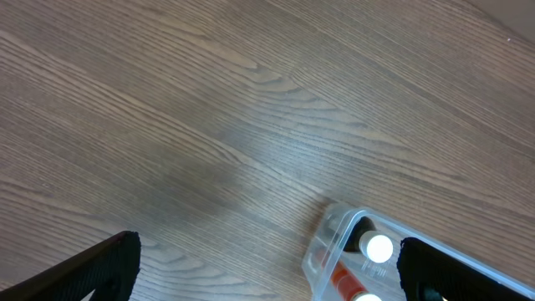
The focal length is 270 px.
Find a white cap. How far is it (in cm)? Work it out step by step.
Location: (376, 246)
Edges: (360, 239), (391, 254)
Apparent span = √((391 - 360)² + (254 - 239)²) = 34 px
Actual span ≈ 3.5 cm
Depth = focal length × actual span / apparent span = 270 × 3.5 / 34 = 27.8 cm
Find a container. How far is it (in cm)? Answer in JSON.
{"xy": [378, 275], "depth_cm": 41.0}
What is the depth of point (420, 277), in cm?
8.2
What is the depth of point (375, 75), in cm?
40.8
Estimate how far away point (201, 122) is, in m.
0.373
